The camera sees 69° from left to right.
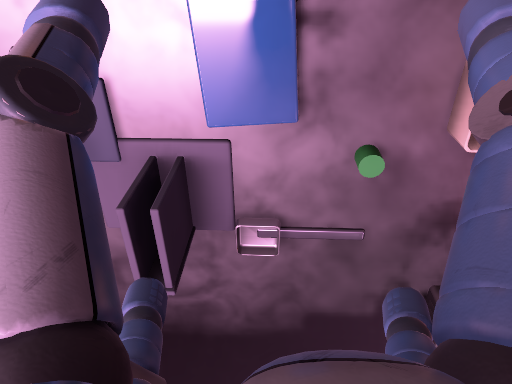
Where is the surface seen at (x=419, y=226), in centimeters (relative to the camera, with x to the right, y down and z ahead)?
(19.3, 4.1, 43.5)

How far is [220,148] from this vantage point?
0.387 metres

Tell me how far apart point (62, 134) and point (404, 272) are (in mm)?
479

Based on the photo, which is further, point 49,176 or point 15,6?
point 15,6

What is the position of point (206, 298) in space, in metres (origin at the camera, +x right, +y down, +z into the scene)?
(-0.070, 0.151, 0.523)

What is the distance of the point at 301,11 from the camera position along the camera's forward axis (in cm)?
31.9

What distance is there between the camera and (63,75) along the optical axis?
0.081m

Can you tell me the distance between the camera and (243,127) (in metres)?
0.379

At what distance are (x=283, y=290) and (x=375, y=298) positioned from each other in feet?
0.413

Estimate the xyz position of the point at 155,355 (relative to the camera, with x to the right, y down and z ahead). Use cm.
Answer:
(-4.1, 6.6, 15.0)

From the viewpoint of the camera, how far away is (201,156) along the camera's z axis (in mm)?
394

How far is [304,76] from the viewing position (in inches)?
13.71

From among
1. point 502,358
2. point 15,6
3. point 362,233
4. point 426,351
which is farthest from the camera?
point 362,233

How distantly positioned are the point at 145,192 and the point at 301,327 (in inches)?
12.67

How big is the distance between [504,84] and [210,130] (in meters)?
0.325

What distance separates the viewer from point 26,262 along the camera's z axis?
52 millimetres

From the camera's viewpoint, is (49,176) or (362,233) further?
(362,233)

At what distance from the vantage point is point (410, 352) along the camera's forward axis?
0.145 metres

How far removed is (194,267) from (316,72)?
29.2 cm

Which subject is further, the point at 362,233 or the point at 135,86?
the point at 362,233

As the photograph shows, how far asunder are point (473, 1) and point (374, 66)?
0.242 metres

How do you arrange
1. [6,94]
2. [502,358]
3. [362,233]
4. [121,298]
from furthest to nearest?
[121,298] → [362,233] → [6,94] → [502,358]

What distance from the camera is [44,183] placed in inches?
2.38
